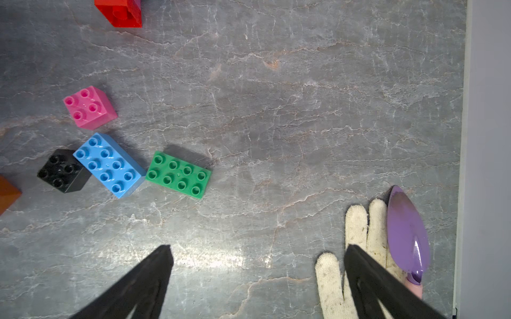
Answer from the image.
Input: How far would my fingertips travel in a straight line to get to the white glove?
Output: ~8.5 inches.
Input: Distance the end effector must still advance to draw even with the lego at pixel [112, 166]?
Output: ~3.9 inches.
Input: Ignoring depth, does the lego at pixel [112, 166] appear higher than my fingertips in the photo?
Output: Yes.
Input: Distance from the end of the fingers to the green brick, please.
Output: ~5.6 inches.
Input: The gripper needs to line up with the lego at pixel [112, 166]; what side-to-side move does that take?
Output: 6.1 inches left.
